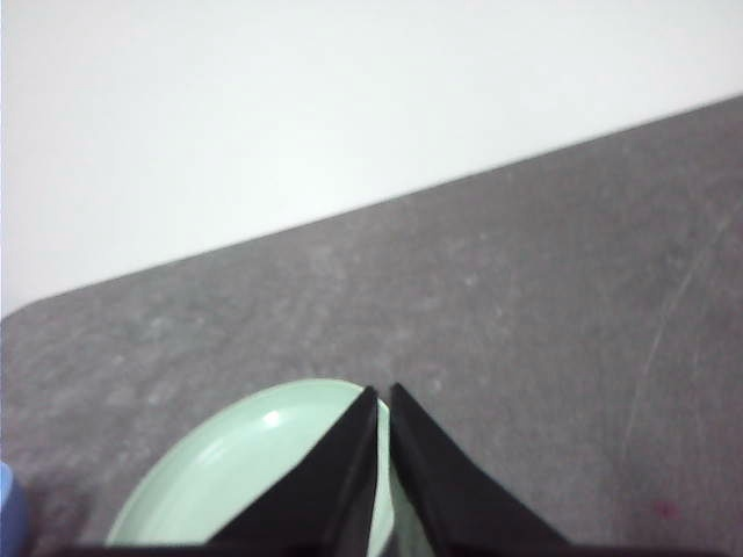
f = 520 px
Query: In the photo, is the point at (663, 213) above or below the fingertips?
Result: above
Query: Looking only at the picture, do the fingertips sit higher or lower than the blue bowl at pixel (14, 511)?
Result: higher
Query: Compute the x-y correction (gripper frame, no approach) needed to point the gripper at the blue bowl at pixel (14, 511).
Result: left 25.8 cm, down 21.5 cm
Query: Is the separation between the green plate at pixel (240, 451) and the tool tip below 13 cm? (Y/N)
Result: N
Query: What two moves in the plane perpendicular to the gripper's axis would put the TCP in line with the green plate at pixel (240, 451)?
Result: left 10.7 cm, down 19.7 cm
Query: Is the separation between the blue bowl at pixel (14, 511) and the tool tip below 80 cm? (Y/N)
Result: Y
